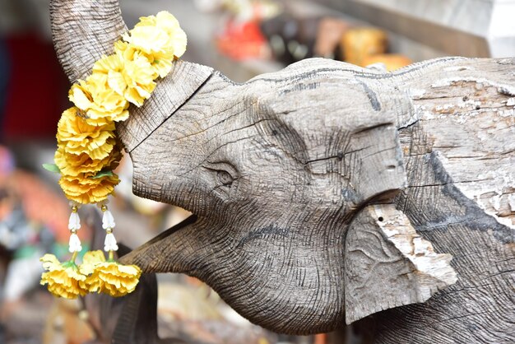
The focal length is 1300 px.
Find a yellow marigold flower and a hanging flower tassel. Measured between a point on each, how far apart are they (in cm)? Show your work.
Yellow marigold flower: pixel (157, 40), depth ≈ 126.5 cm
Hanging flower tassel: pixel (103, 147), depth ≈ 128.2 cm
Gap in the image plane ≈ 11.7 cm
Depth gap = 128.2 − 126.5 = 1.7 cm
Total distance = √(gap in the image plane² + depth gap²) = √(11.7² + 1.7²) = 11.8 cm
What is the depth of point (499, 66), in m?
1.26
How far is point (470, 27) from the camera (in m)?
1.74
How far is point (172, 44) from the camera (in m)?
1.28
